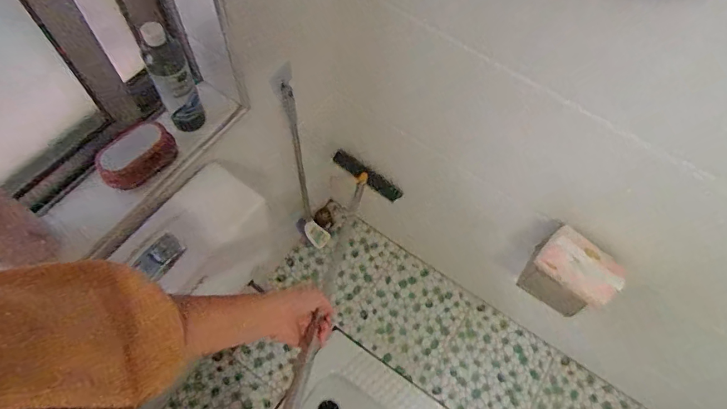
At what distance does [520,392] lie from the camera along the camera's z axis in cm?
132.6

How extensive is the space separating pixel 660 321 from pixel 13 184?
1550mm

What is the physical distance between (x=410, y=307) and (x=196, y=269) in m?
0.904

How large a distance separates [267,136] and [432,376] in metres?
0.895

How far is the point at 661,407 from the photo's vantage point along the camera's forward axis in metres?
1.287

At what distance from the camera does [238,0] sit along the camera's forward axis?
28.85 inches

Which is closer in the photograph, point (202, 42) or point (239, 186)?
point (239, 186)

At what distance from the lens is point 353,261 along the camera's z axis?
1476mm

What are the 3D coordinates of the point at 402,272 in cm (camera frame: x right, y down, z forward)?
(13.3, 23.1, 146.7)

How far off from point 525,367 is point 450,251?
16.92 inches

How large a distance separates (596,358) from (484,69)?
0.968 metres

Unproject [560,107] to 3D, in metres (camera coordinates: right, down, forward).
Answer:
(0.528, -0.261, 1.161)

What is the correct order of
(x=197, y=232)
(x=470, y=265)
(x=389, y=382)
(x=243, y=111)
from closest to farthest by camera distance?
(x=197, y=232), (x=243, y=111), (x=389, y=382), (x=470, y=265)

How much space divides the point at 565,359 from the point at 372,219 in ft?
2.496

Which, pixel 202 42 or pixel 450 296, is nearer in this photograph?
pixel 202 42

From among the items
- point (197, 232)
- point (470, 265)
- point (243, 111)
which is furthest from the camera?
point (470, 265)

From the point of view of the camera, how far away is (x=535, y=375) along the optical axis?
1351mm

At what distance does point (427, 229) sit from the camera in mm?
1483

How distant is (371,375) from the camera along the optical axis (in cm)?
133.1

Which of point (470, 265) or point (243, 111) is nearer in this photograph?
point (243, 111)

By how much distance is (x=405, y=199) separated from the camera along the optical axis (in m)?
1.465

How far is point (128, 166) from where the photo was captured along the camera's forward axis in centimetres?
67.1

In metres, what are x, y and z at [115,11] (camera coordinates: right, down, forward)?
(-0.490, -0.381, 0.854)
